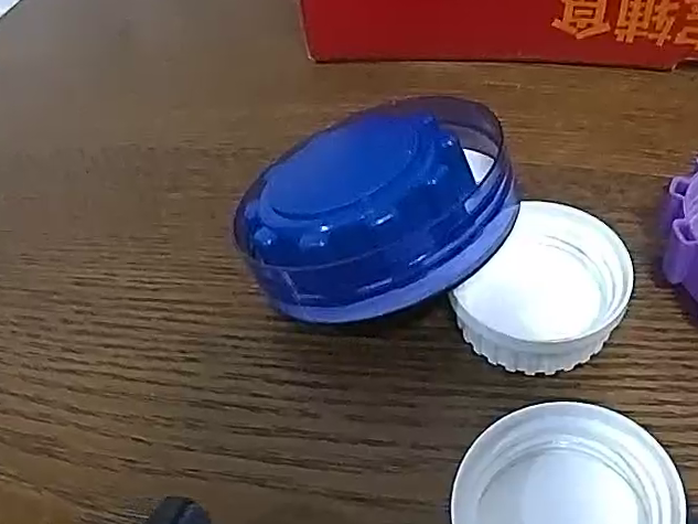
Question: If the white lid at <566, 496> shifted slightly left in the frame, would the horizontal distance between the white lid at <566, 496> and the blue lid at <395, 203> shrink?
(1) no
(2) yes
Answer: (2) yes

Question: From the camera's view, the white lid at <566, 496> is not on which side of the blue lid at <395, 203>: left or right?
(1) right
(2) left
Answer: (2) left

